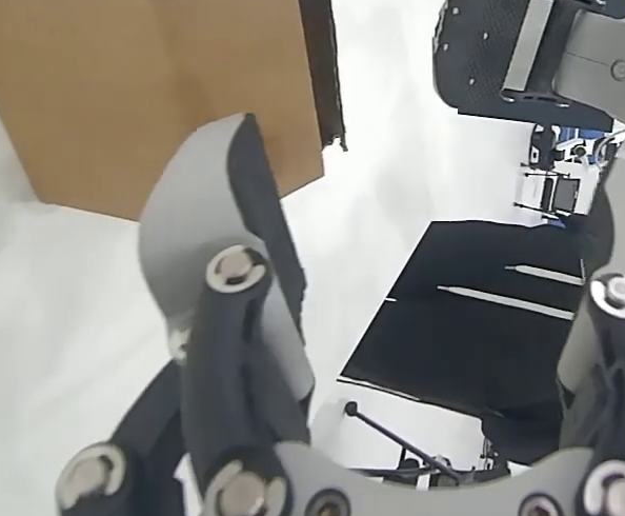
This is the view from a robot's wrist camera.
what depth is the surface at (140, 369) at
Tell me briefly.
Seen from the camera, the surface at (140, 369) lies at a depth of 270 mm.
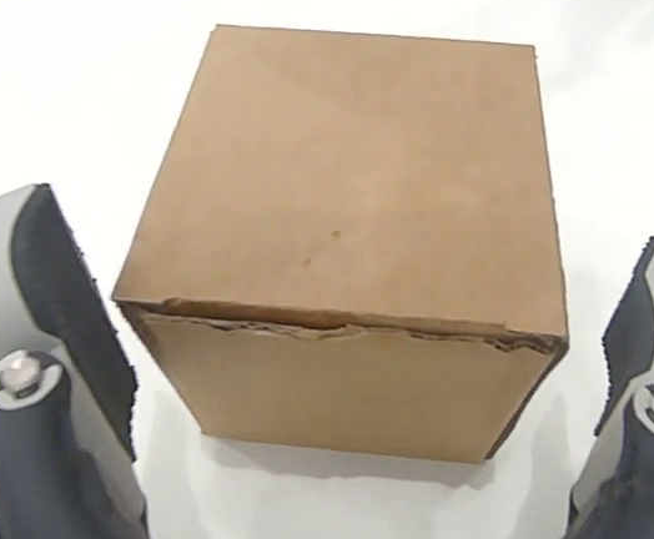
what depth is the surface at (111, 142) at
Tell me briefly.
Seen from the camera, the surface at (111, 142) lies at a depth of 242 mm.
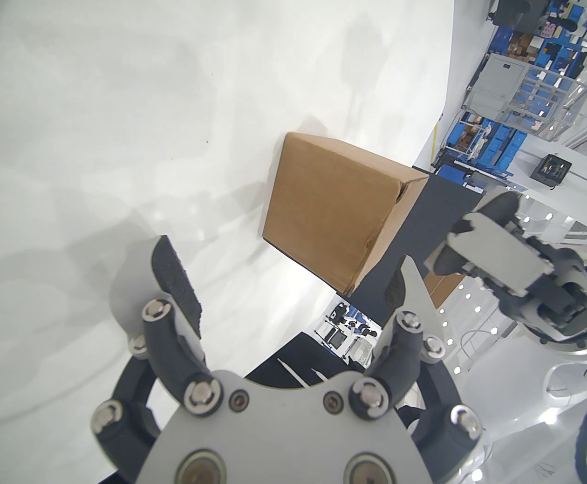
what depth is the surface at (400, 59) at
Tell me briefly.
Seen from the camera, the surface at (400, 59) lies at a depth of 218 mm.
